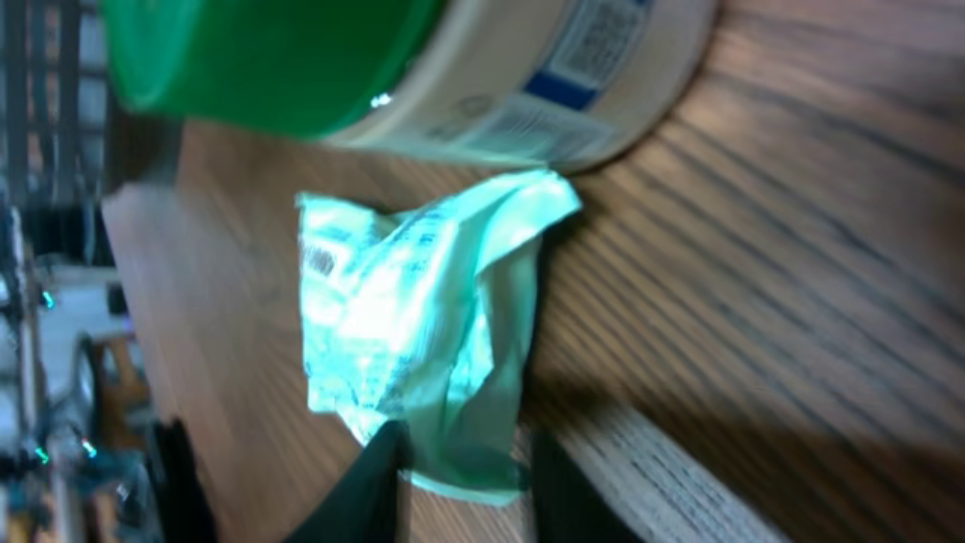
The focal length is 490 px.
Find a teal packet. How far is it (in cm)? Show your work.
Pixel: (419, 276)
Edges: (438, 201), (447, 495)
Size in pixels = sqrt((447 - 438)^2 + (495 - 201)^2) = 294 px
Physical size ≈ 6.6 cm
Depth = focal length * physical size / size in pixels = 490 * 6.6 / 294 = 11.0 cm
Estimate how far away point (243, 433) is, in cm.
26.9
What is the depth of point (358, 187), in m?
0.180
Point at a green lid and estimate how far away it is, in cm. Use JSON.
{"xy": [279, 67], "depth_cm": 5.5}
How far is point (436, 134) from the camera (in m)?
0.074
